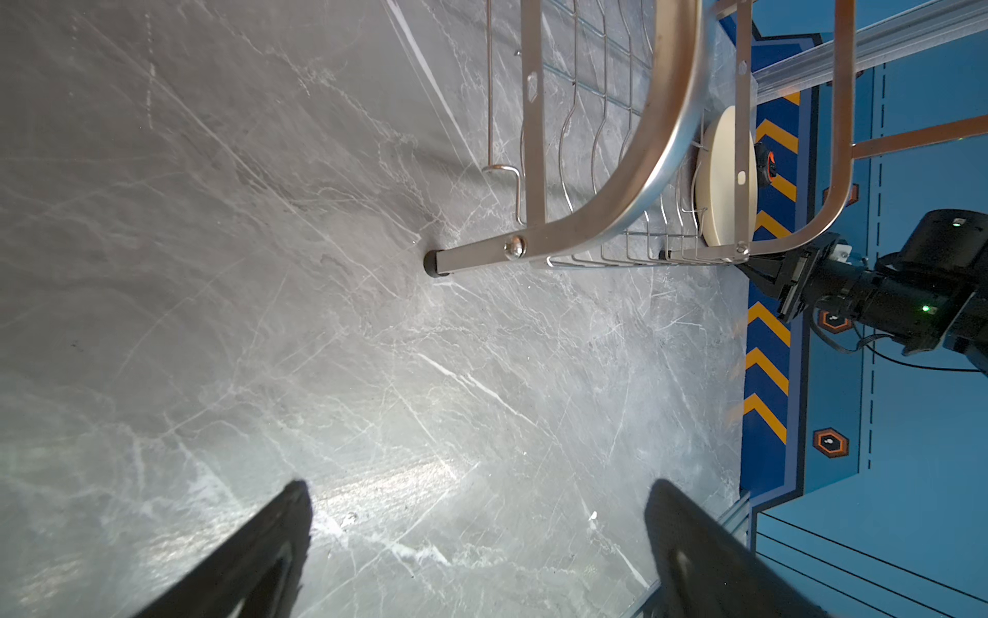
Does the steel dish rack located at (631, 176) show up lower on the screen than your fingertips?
No.

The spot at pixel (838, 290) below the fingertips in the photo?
No.

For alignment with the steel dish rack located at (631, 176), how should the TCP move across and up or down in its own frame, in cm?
4.6 cm to the right, 7.3 cm up.

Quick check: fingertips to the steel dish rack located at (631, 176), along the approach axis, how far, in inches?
Around 1.9 in.

